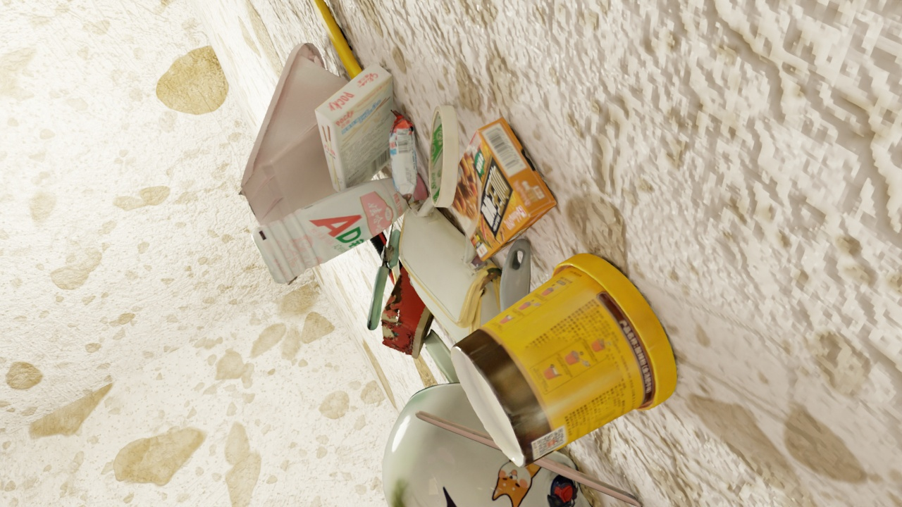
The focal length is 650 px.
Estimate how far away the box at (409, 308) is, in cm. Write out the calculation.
Edge pixels: (409, 278), (382, 343)
True size across the line of sight ≈ 10.1 cm
Size in pixels = √((409 − 382)² + (343 − 278)²) = 70 px
Depth = focal length × true size ÷ size in pixels = 650 × 10.1 ÷ 70 = 93.8 cm
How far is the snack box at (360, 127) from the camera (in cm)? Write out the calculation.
Edge pixels: (360, 72), (360, 184)
True size across the line of sight ≈ 12.3 cm
Size in pixels = 184 − 72 = 112 px
Depth = focal length × true size ÷ size in pixels = 650 × 12.3 ÷ 112 = 71.4 cm
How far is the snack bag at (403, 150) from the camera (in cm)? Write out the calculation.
Edge pixels: (399, 113), (406, 200)
True size across the line of sight ≈ 9.2 cm
Size in pixels = √((406 − 399)² + (200 − 113)²) = 87 px
Depth = focal length × true size ÷ size in pixels = 650 × 9.2 ÷ 87 = 68.7 cm
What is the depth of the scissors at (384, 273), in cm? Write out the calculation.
Edge pixels: (398, 229), (370, 330)
True size across the line of sight ≈ 15.1 cm
Size in pixels = √((398 − 370)² + (330 − 229)²) = 105 px
Depth = focal length × true size ÷ size in pixels = 650 × 15.1 ÷ 105 = 93.5 cm
